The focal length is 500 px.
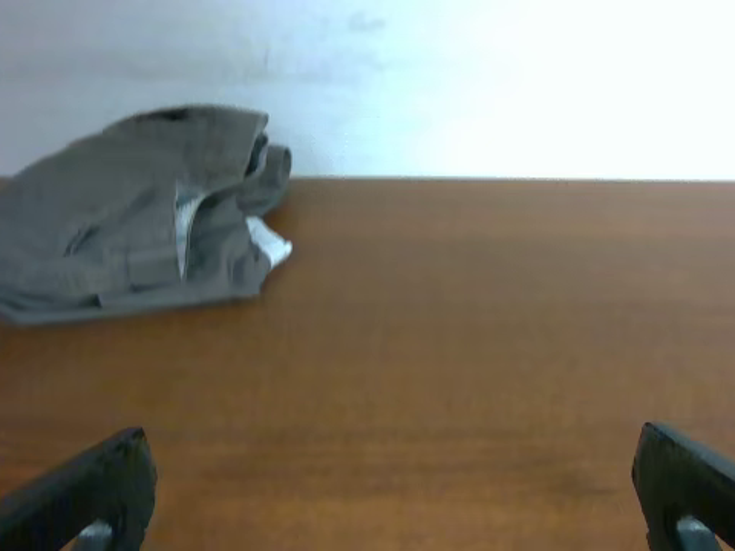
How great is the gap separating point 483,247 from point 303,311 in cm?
18.3

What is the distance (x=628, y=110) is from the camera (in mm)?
546

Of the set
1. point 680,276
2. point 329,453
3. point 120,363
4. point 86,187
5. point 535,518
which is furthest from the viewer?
point 86,187

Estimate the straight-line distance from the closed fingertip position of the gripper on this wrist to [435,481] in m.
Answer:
0.188

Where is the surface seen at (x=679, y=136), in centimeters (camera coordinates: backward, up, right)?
(-55.6, 16.2, 36.5)

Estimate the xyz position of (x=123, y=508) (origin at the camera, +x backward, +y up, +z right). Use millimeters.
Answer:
(-87, -40, -42)

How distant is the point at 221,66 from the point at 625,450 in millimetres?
534

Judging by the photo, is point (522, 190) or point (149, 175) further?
point (522, 190)

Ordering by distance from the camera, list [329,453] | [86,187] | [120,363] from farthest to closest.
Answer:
[86,187]
[120,363]
[329,453]

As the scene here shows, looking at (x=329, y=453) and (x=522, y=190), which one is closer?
(x=329, y=453)

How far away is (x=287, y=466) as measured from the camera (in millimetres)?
277

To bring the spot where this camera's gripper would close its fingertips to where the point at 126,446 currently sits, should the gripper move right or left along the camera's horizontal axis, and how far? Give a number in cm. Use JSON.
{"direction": "left", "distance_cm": 4.7}

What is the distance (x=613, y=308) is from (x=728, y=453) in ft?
0.450

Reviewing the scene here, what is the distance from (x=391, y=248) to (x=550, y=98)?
26.5cm

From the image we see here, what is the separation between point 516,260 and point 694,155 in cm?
31.2

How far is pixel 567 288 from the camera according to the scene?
40.5 centimetres

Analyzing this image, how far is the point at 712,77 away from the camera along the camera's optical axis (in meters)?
0.518

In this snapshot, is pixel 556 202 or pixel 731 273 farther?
pixel 556 202

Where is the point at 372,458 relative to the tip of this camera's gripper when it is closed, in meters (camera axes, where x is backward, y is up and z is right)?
(-0.183, -0.068, -0.002)

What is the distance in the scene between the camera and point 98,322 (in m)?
0.393

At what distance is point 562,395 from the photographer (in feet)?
1.010

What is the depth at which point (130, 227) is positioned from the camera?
40.7 cm

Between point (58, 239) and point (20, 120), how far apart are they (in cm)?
29.8

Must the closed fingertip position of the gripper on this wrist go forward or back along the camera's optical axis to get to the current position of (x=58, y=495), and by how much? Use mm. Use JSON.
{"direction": "back", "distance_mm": 23}

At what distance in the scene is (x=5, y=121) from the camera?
612mm

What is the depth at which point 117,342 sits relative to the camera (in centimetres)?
37.1

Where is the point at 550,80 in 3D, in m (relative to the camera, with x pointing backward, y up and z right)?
(-0.536, 0.216, 0.203)
